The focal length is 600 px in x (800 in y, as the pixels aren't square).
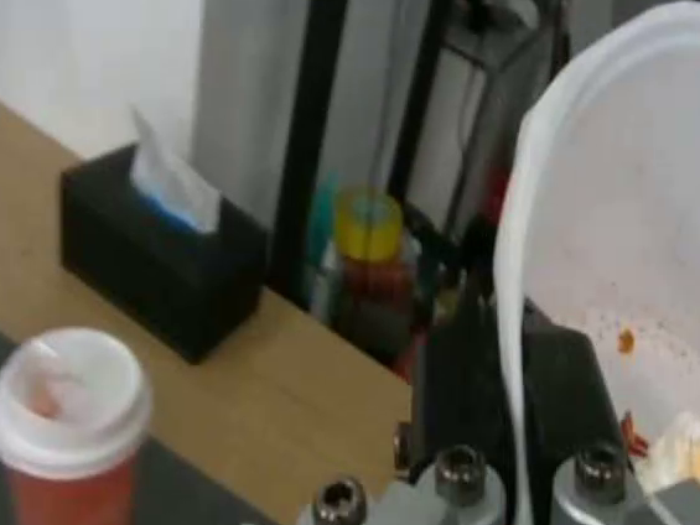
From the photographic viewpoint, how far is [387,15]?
113.7 centimetres

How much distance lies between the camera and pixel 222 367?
720mm

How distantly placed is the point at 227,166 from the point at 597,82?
0.81 m

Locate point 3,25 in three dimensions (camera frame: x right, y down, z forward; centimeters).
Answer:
(-47.6, -24.5, 93.2)

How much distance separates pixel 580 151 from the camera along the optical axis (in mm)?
179

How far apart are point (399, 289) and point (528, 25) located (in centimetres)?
127.6

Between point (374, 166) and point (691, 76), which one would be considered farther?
point (374, 166)

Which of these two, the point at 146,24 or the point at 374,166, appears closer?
the point at 146,24

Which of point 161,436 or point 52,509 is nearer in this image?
point 52,509

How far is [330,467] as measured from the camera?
659 millimetres

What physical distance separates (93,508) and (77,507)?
0.036 ft

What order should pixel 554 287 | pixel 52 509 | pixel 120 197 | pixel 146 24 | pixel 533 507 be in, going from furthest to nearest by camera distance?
1. pixel 146 24
2. pixel 120 197
3. pixel 52 509
4. pixel 554 287
5. pixel 533 507

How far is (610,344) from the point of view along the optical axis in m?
0.20

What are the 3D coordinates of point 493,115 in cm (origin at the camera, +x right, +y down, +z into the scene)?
(48.0, -36.7, 198.0)

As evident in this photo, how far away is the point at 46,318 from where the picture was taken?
708 millimetres

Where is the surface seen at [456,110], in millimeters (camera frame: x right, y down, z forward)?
(314, -332, 1754)

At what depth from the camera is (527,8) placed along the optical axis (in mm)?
2088

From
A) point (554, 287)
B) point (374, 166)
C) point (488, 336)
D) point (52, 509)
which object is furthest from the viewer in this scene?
point (374, 166)

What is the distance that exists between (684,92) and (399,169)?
128.0 cm

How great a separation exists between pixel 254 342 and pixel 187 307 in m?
0.10

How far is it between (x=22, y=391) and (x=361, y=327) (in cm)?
72.2

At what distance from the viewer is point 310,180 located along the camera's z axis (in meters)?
0.94

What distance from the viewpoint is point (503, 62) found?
180.7 cm
